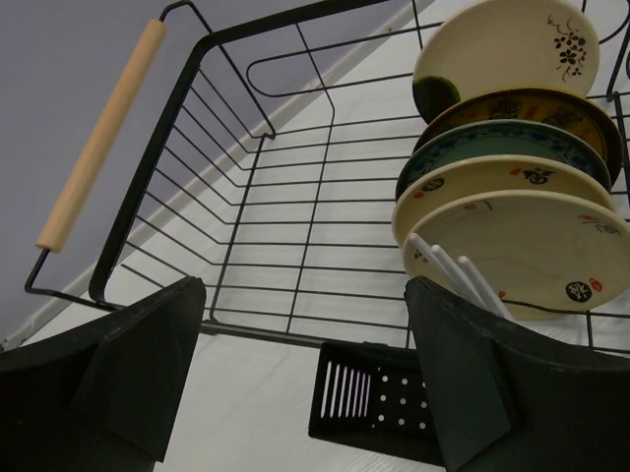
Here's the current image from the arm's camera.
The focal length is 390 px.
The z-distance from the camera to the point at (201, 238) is 0.48 m.
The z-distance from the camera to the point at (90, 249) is 0.54 m.
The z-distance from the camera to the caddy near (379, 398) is 0.28 m.
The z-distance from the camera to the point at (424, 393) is 0.28 m.
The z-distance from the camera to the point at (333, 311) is 0.38 m.
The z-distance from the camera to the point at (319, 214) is 0.43 m.
